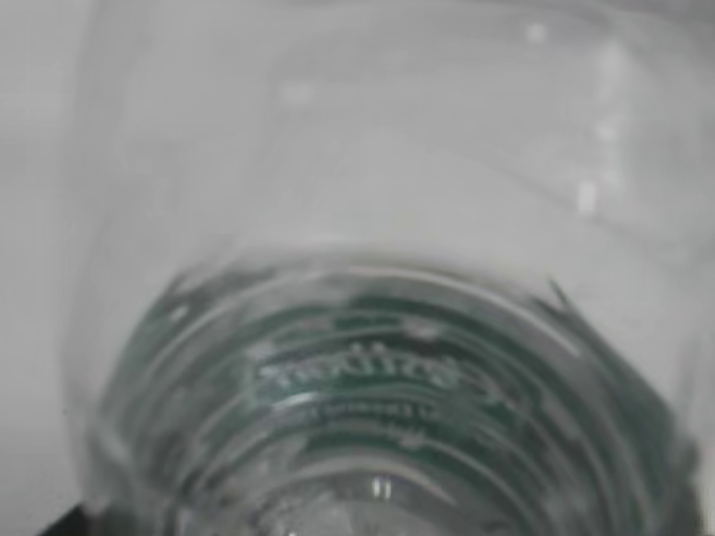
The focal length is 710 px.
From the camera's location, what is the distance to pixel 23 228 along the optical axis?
27.0 cm

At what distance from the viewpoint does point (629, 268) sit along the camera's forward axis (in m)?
0.27

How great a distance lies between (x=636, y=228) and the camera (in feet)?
0.96

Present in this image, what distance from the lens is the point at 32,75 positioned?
404 millimetres

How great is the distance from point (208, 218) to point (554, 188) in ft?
0.50

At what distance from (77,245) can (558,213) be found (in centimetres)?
19.4

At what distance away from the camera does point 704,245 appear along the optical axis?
0.938 ft

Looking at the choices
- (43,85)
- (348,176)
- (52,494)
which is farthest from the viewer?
(43,85)

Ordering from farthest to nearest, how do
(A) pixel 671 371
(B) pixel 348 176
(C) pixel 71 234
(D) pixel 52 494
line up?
(B) pixel 348 176
(C) pixel 71 234
(A) pixel 671 371
(D) pixel 52 494

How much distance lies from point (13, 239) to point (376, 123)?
0.599ft

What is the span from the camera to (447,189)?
315 mm

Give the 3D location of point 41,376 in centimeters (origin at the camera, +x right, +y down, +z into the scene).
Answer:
(-9.1, 3.1, 20.5)

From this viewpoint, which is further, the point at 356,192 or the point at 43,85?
the point at 43,85

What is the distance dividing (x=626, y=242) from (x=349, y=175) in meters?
0.12

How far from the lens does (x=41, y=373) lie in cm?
20.6

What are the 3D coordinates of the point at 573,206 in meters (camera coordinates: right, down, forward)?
(0.093, -0.026, 0.308)

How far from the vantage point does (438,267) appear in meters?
0.26

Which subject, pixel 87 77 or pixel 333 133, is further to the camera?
pixel 87 77

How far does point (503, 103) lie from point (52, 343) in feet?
0.89

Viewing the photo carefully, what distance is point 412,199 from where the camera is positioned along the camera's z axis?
0.31 m

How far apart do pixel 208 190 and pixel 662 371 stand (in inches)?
7.50

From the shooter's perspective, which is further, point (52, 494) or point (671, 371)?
point (671, 371)

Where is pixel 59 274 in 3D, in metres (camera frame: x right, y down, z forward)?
(-0.104, 0.002, 0.249)
